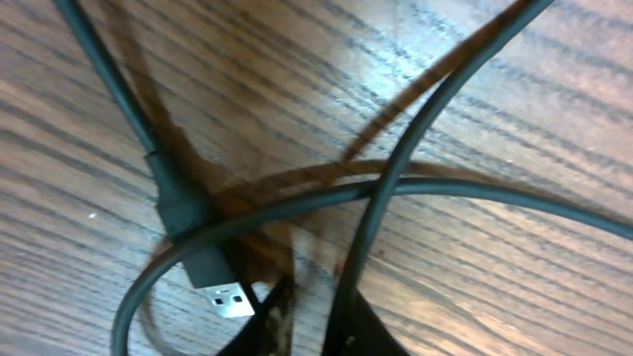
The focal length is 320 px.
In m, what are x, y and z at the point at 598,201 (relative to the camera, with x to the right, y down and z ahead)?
(0.083, 0.007, 0.093)

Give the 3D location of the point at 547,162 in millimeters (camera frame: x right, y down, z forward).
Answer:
(63, -4, 87)

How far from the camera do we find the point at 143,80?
0.236 ft

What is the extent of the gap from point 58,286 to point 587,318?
169 mm

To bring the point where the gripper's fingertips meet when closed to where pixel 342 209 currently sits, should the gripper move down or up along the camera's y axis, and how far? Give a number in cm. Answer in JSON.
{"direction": "up", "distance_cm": 2.5}

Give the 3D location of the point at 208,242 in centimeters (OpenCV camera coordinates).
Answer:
(-2.8, 1.6, 8.2)

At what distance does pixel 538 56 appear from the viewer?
0.253 feet

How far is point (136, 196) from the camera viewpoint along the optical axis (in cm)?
8.2

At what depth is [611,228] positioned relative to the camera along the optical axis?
96 mm

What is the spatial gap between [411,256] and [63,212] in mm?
95

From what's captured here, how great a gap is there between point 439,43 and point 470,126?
22mm

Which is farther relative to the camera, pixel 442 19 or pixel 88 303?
pixel 88 303

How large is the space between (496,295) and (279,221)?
75mm

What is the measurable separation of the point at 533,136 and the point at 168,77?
0.09 metres

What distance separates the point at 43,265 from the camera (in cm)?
8.7

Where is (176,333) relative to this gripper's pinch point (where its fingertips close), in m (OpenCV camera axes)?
(-0.043, 0.014, 0.004)

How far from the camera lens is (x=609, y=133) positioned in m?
0.09

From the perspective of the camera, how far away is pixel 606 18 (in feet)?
0.25

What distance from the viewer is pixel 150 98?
0.07 m

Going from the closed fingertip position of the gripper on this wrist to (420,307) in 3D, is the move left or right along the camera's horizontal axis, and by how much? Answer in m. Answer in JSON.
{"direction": "right", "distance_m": 0.034}

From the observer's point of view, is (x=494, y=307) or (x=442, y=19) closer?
(x=442, y=19)

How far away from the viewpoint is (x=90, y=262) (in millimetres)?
87

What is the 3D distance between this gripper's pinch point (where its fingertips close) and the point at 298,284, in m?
0.005

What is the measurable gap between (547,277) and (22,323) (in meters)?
0.16
